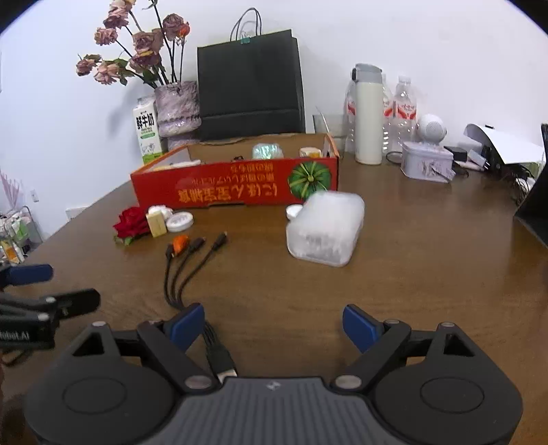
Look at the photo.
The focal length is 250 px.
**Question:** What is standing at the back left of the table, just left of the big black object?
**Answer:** It is a vase holding dried-looking pinkish flowers.

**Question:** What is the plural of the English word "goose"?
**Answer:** The plural of "goose" is "geese".

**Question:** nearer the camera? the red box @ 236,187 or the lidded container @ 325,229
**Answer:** lidded container

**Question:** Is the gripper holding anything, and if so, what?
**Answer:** No, the gripper does not appear to be holding anything.

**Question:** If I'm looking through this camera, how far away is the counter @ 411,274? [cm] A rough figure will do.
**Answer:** 22

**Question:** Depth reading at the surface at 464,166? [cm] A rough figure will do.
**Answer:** 52

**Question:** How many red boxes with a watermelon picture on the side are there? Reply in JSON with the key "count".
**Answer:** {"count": 1}

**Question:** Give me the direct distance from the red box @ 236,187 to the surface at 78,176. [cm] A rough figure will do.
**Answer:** 103

